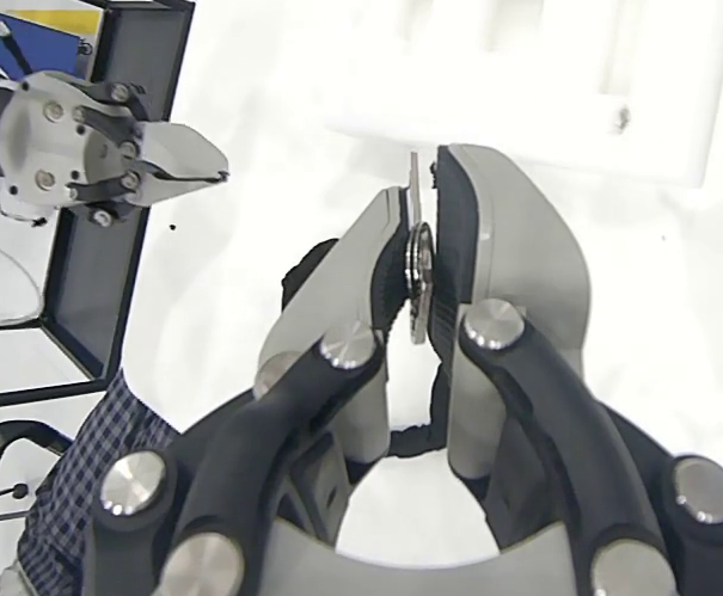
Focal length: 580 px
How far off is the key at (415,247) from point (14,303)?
2.658 m

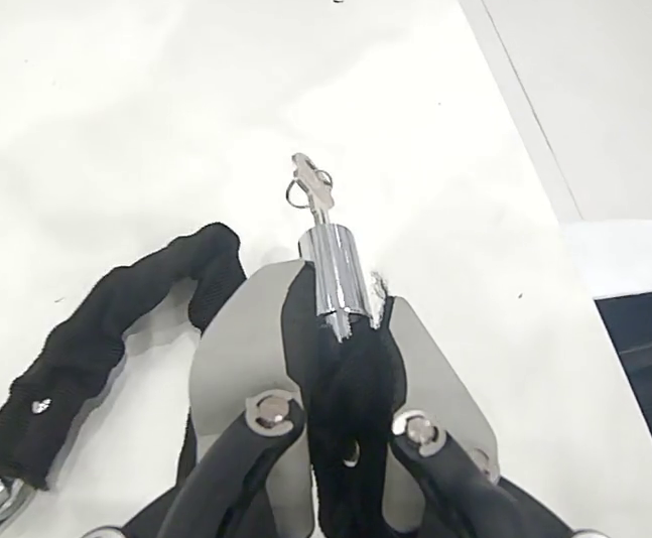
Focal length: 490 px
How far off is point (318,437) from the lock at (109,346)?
0.117 m

